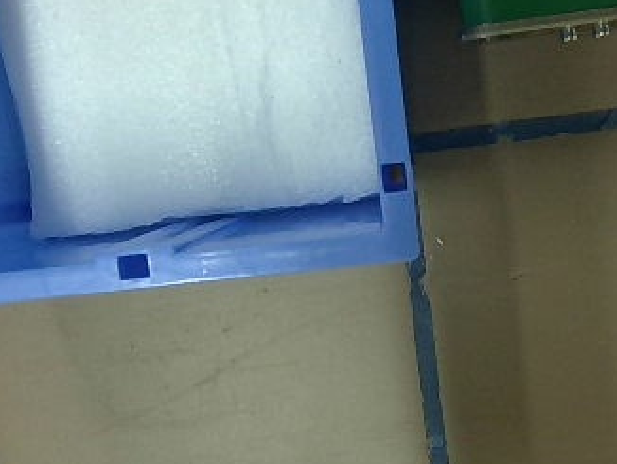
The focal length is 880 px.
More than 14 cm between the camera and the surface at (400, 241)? Yes.
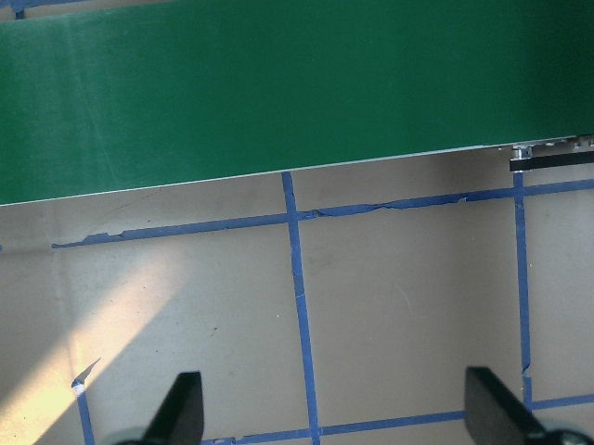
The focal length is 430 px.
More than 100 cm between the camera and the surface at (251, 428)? No.
